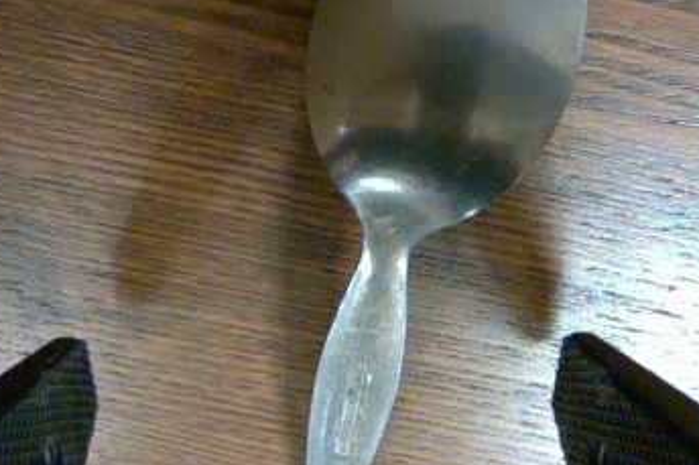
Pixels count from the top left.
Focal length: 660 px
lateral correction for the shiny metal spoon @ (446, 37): right
